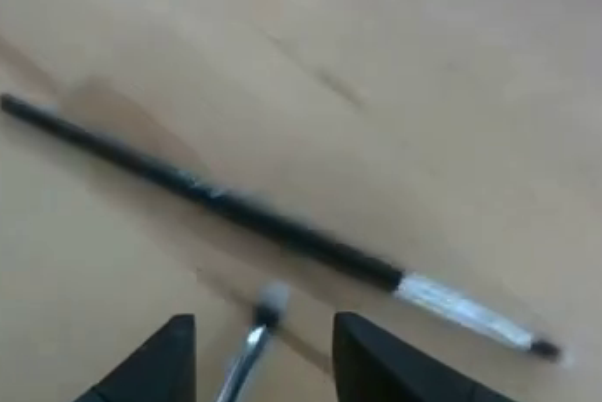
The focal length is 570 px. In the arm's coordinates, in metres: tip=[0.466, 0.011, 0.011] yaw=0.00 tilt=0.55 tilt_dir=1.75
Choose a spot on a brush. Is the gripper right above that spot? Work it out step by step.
Brush: pixel (284, 230)
Going straight down, the gripper lands at: (278, 342)
Offset right in the image ≈ 0.002 m
Offset up in the image ≈ 0.027 m
Image right, in the arm's axes = (cos(yaw), sin(yaw)) = (cos(0.00), sin(0.00)) = (1.000, 0.000)
Image up, in the arm's axes = (-sin(yaw), cos(yaw)) = (0.000, 1.000)
Move = offset right × image right + offset up × image up = 0.002 × (1.000, 0.000) + 0.027 × (0.000, 1.000) = (0.002, 0.027) m
Target = tip + move = (0.466, 0.011) + (0.002, 0.027) = (0.468, 0.038) m
Length of the move = √(0.002² + 0.027²) = 0.027 m
Lined up (within 0.02 m)? 0.027 ≥ 0.02, so no
